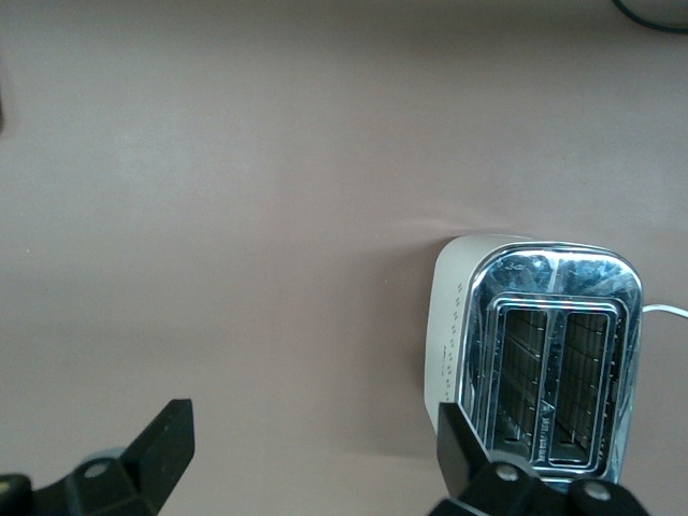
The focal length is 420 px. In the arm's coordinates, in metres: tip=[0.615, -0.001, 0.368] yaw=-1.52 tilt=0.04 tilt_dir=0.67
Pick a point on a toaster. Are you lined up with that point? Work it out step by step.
Toaster: at (533, 321)
Spot straight below the gripper: (343, 283)
Offset right in the picture ≈ 0.175 m
Offset up in the picture ≈ -0.016 m
Picture right, in the arm's axes = (cos(yaw), sin(yaw)) = (cos(-1.52), sin(-1.52)) = (0.051, -0.999)
Picture up, in the arm's axes = (-sin(yaw), cos(yaw)) = (0.999, 0.051)
Move = offset right × picture right + offset up × picture up = 0.175 × (0.051, -0.999) + (-0.016) × (0.999, 0.051) = (-0.007, -0.176) m
Goal = tip + move = (0.615, -0.001) + (-0.007, -0.176) = (0.608, -0.177) m
Length of the move = √((-0.007)² + (-0.176)²) = 0.176 m
Lined up (within 0.02 m)? 0.176 ≥ 0.02, so no
